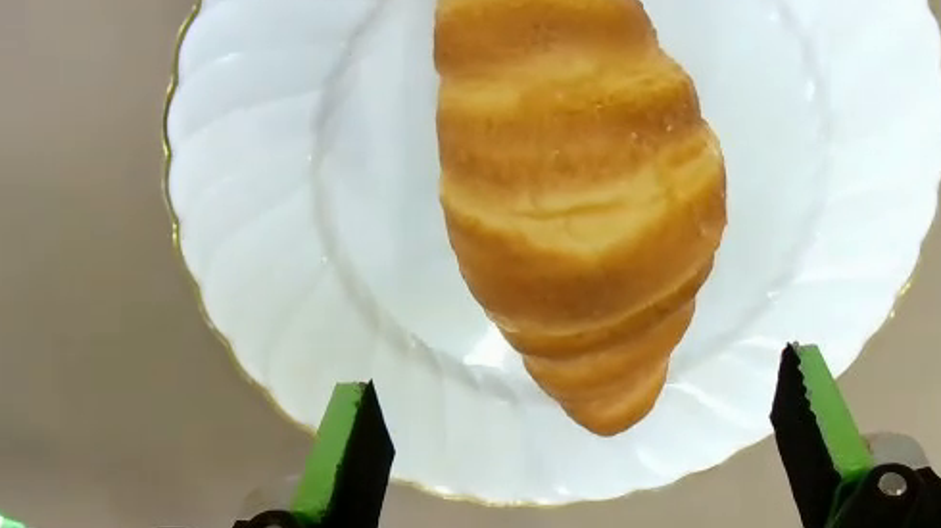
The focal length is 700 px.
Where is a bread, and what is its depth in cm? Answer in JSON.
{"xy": [569, 166], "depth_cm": 14.5}
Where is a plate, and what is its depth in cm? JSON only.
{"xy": [273, 160], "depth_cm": 17.2}
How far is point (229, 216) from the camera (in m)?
0.175
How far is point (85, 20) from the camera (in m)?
0.162
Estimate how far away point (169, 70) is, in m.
0.171
